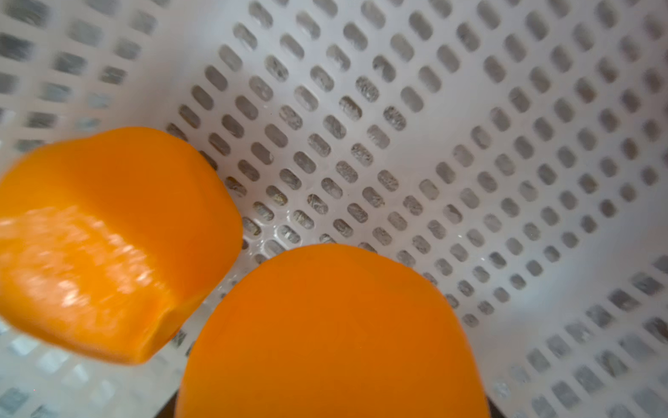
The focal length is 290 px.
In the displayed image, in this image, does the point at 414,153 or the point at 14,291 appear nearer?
the point at 14,291

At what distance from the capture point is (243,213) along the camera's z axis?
0.126 meters

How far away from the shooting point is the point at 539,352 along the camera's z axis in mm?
144

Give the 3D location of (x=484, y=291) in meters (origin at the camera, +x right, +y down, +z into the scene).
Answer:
(0.070, 0.036, 0.137)

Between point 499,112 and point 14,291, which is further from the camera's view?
point 499,112

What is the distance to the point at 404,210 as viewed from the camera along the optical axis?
0.125 meters

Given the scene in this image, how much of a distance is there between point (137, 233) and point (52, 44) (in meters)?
0.054

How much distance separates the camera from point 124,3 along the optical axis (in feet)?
0.269

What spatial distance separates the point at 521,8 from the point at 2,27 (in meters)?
0.153

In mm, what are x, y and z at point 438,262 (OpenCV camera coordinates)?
(47, 22, 133)

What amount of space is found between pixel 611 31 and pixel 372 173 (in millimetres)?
98

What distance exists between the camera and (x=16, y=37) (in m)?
0.069

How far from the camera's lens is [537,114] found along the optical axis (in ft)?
0.364

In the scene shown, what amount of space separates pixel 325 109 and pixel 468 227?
0.078m

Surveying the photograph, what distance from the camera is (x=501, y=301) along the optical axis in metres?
0.138

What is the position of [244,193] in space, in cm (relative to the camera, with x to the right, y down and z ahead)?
(-3.9, -0.7, 12.3)

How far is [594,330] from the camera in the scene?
0.450 ft

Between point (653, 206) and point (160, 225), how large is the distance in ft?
0.614

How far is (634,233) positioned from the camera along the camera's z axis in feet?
0.409

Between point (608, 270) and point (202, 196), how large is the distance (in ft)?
0.569

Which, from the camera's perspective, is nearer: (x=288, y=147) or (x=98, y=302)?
(x=98, y=302)
